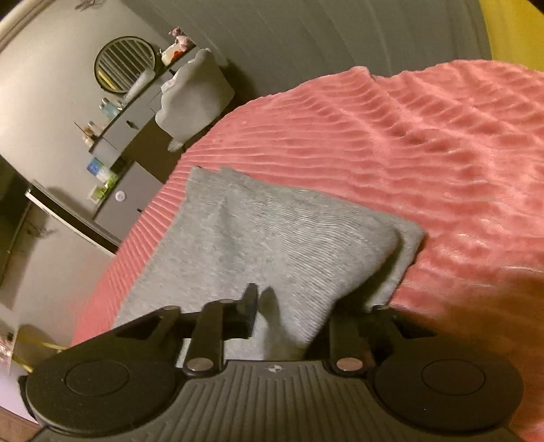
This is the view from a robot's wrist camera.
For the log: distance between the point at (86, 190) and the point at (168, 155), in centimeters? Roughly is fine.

65 centimeters

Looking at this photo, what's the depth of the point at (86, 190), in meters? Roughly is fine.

1.29 meters

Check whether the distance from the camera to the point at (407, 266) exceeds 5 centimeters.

Yes

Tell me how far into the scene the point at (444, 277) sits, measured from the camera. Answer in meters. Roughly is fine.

0.11 meters

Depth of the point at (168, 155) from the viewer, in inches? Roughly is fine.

50 inches

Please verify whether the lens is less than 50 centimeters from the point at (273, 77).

No

